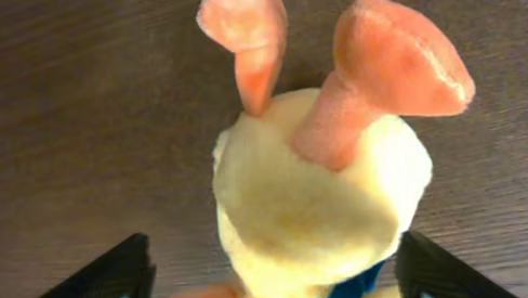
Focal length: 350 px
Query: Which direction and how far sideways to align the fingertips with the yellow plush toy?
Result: Looks like 1.3 cm right.
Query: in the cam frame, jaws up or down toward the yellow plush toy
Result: Up from the camera's view.
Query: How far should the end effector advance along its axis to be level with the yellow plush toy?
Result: 1.0 cm forward.
